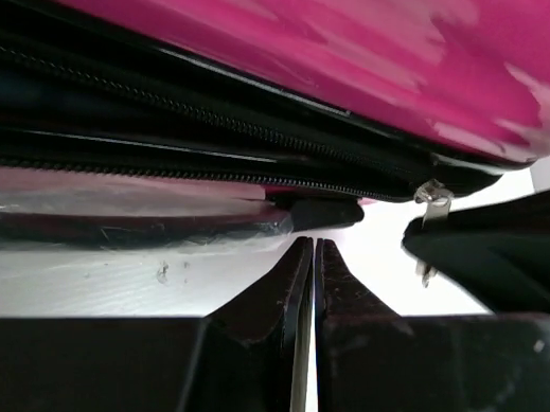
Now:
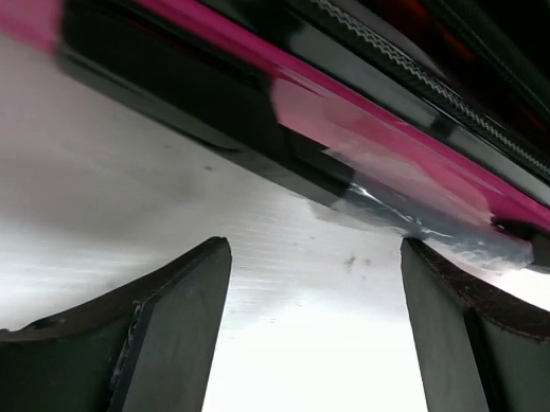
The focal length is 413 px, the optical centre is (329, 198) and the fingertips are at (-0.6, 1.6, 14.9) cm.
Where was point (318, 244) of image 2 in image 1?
[114, 268]
